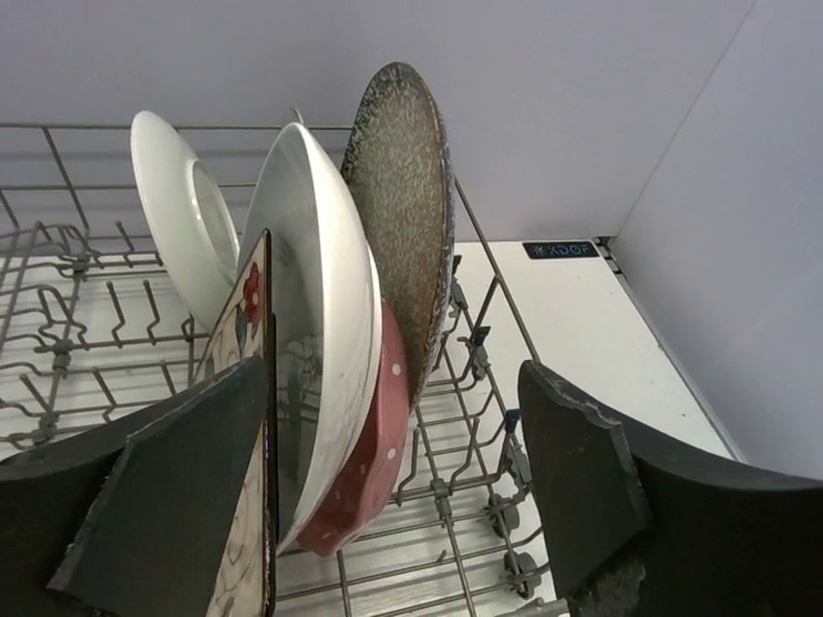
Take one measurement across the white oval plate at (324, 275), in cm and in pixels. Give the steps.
True size ≈ 14.9 cm
Edges: (289, 125), (336, 475)
Size in pixels = sqrt((336 - 289)^2 + (475 - 125)^2) = 353 px
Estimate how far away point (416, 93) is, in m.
0.322
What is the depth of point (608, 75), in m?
0.551
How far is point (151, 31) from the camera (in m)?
0.422
